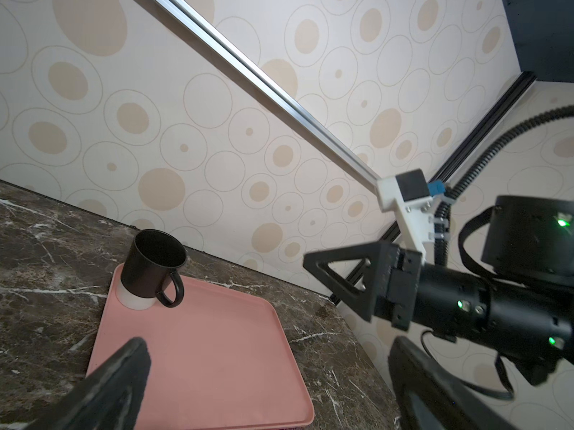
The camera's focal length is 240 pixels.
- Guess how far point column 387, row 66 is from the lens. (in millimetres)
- Approximately 627 millimetres
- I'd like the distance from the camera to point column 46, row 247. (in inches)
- Approximately 14.2 inches
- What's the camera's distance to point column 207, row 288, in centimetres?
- Approximately 52.9 centimetres
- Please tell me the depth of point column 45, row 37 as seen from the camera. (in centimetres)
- Approximately 36.8 centimetres
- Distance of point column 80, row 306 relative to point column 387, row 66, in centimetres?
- Approximately 78.9 centimetres
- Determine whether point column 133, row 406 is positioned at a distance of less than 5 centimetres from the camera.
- No
